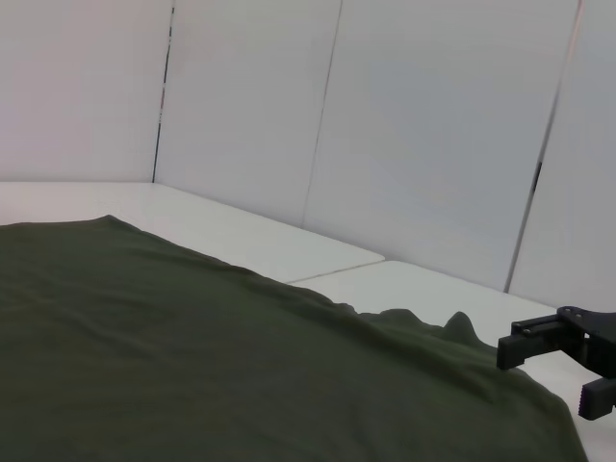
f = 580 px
What's the depth of the shirt near (x=212, y=366) in this frame?
Its depth is about 45.0 cm.
Depth comparison between the spot at (x=231, y=425) and the spot at (x=147, y=168): which is farther?
The spot at (x=147, y=168) is more distant.
Distance of the spot at (x=215, y=54) from the lens?
Its depth is about 110.9 cm.
